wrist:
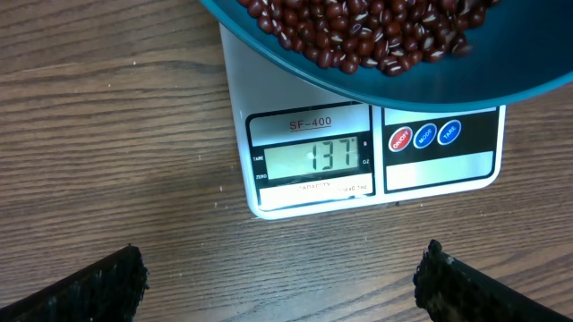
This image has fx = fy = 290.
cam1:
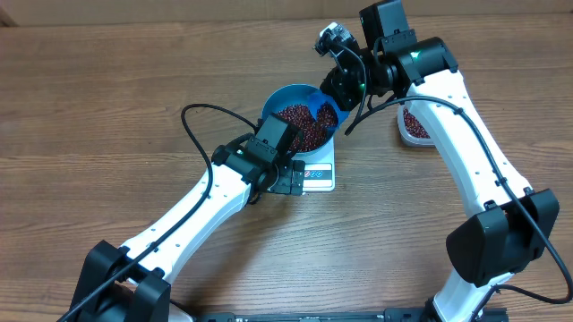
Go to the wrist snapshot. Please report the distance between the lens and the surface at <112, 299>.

~80 millimeters.

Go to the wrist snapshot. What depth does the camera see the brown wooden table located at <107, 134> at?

~170 millimeters.

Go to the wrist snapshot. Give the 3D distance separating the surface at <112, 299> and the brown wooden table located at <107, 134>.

~119 millimeters.

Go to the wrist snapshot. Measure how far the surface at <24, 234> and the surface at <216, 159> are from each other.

~125 millimeters.

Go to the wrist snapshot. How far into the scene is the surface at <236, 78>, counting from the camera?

~150 millimeters.

